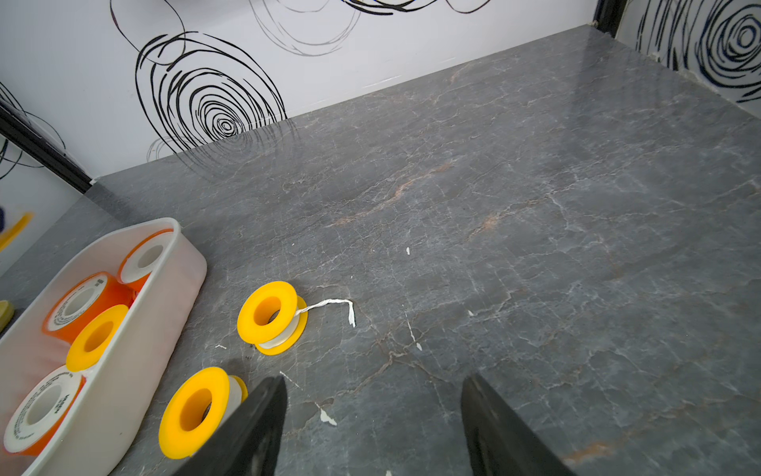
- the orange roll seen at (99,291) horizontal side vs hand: Left
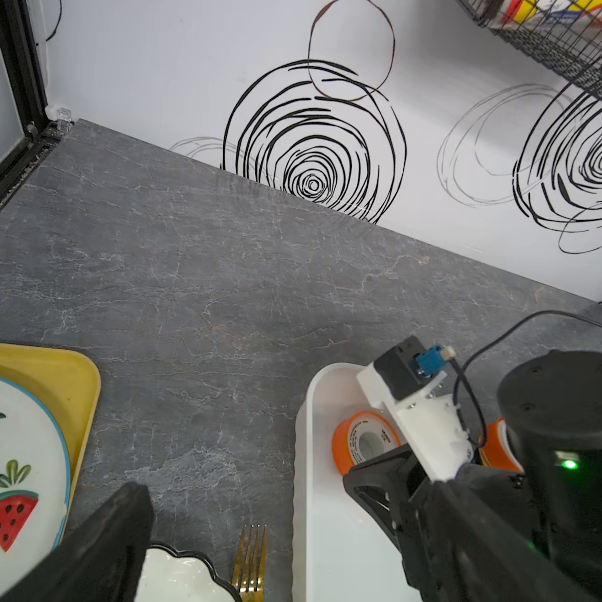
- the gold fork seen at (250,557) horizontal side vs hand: Left
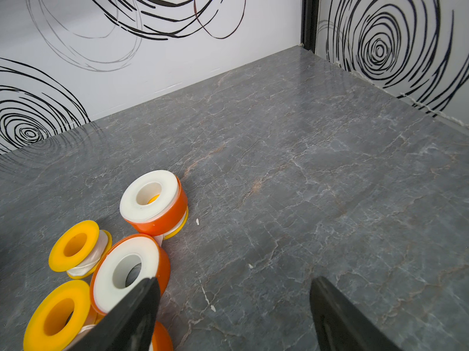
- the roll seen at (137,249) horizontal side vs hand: Left
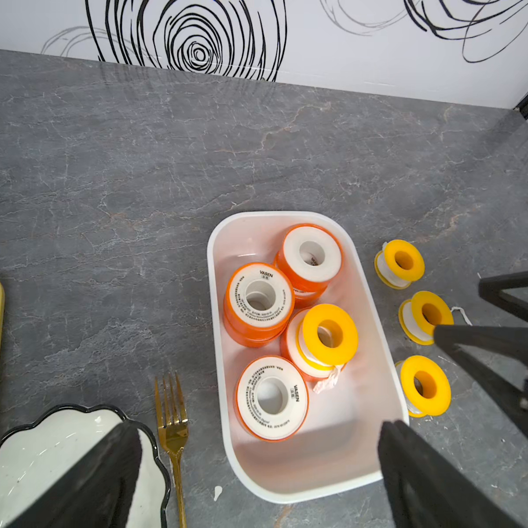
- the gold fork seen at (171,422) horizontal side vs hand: Left
